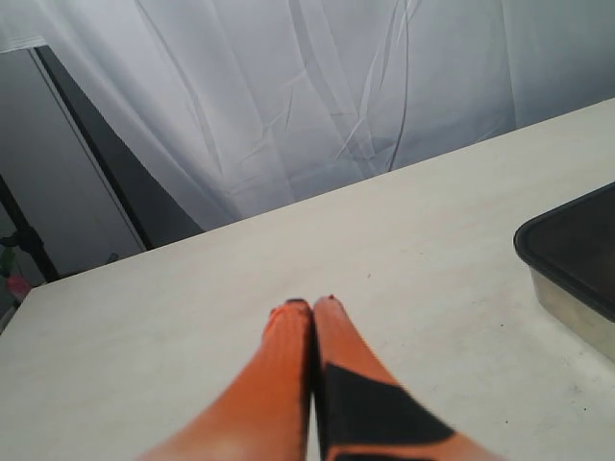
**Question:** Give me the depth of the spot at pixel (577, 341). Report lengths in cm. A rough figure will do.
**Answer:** around 37 cm

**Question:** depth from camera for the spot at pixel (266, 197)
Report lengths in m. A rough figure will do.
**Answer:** around 0.82 m

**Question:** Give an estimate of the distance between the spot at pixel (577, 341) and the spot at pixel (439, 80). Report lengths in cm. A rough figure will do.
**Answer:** around 49 cm

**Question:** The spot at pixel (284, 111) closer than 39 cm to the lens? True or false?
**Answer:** false

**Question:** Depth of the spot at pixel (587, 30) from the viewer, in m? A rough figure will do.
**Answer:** around 0.74 m

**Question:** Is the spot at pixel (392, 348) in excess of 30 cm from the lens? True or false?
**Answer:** true

